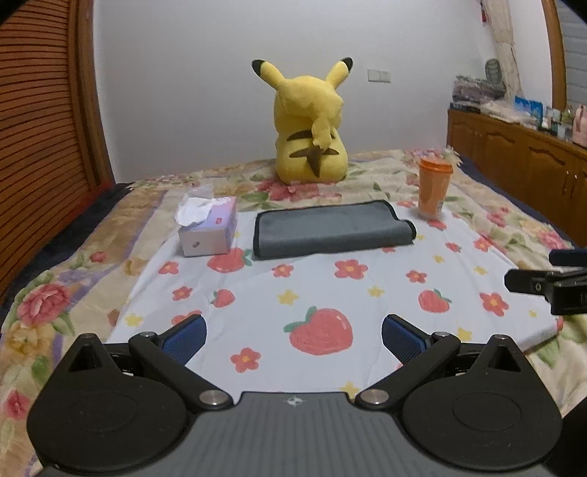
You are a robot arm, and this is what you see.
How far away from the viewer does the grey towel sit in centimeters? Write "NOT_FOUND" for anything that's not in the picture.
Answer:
51.3
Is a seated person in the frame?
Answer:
No
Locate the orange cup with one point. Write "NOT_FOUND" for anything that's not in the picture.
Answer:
(434, 187)
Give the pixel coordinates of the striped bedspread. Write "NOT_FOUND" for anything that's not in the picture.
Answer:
NOT_FOUND
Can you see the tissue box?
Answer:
Yes
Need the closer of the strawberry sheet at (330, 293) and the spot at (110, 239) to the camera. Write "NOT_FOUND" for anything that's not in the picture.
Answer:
strawberry sheet at (330, 293)
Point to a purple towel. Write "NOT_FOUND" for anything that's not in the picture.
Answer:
NOT_FOUND
